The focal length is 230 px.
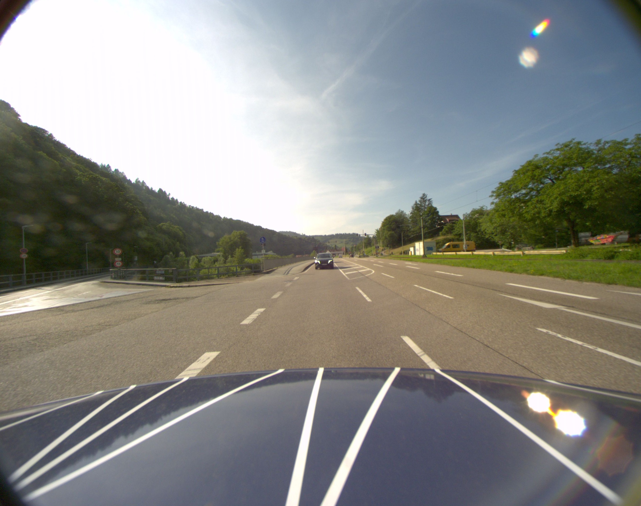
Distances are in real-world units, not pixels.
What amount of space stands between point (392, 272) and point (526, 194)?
26264 millimetres

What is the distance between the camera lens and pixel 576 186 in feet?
71.4

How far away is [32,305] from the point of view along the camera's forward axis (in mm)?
10220

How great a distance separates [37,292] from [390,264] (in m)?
26.2

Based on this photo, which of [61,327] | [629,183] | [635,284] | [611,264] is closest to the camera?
[61,327]

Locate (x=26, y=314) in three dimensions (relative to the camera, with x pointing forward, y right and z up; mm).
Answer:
(8274, -10849, -2165)

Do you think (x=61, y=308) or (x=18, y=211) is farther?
(x=18, y=211)

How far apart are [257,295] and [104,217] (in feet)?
266

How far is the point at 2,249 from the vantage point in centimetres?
4237

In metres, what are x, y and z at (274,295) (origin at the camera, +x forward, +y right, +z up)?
(9.46, -2.00, -1.70)

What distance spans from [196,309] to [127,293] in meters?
8.61

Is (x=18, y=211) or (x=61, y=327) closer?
(x=61, y=327)

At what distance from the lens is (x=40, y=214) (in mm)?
62240

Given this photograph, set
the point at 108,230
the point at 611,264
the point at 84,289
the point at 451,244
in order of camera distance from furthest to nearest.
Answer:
the point at 108,230, the point at 451,244, the point at 84,289, the point at 611,264

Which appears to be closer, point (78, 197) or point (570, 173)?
point (570, 173)

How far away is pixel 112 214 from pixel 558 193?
95121mm

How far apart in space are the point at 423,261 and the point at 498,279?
1295cm

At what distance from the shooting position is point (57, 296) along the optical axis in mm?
12862

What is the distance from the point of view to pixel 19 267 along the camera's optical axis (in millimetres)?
44159

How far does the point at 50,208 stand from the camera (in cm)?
5341

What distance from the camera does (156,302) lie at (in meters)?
9.52

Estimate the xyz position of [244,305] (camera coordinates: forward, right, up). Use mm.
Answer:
(7863, -2688, -1750)

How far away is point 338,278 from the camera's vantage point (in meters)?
12.0
